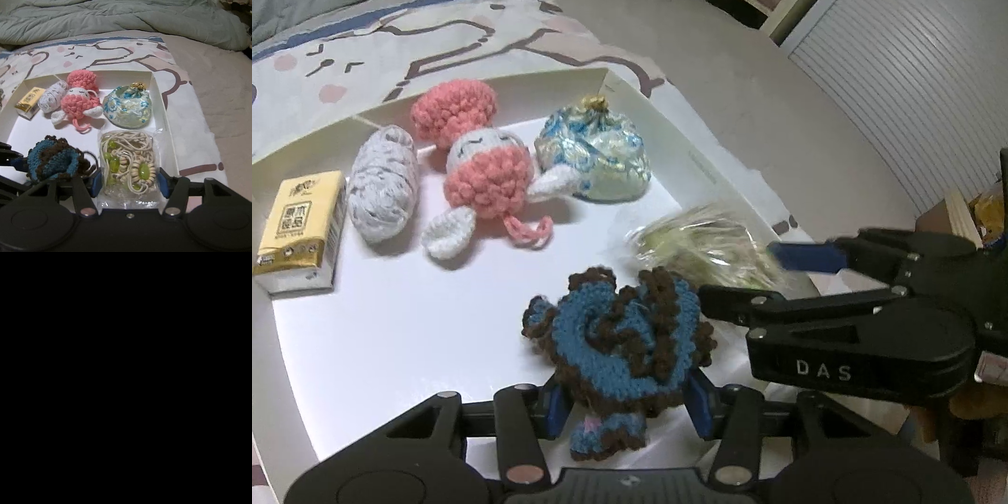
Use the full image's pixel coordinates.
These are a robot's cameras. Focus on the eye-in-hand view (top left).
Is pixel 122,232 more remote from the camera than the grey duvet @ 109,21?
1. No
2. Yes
1. No
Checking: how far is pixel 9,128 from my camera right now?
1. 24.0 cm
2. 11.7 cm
1. 24.0 cm
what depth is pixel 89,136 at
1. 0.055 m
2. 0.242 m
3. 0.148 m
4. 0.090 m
2. 0.242 m
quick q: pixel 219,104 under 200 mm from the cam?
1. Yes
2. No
2. No
